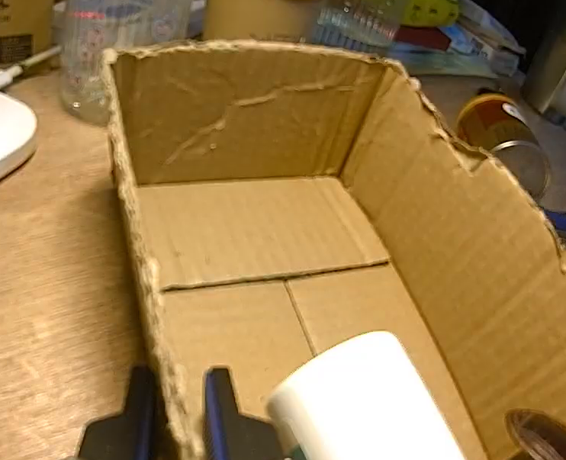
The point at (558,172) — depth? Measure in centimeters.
around 39.3cm
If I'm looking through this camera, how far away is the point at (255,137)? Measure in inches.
around 7.8in
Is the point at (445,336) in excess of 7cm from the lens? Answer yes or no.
yes
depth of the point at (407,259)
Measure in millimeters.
around 195mm
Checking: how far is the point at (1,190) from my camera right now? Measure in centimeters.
around 16.6cm
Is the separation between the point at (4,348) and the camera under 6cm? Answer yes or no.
no
